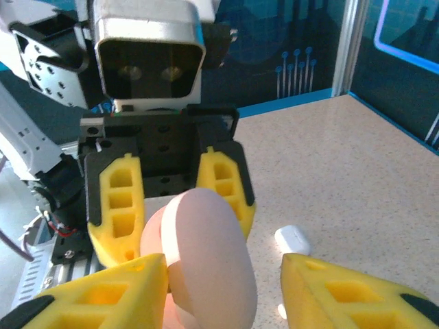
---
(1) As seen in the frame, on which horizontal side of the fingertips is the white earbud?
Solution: Right
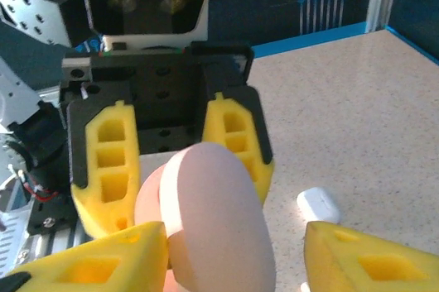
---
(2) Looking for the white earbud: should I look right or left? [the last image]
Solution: Right
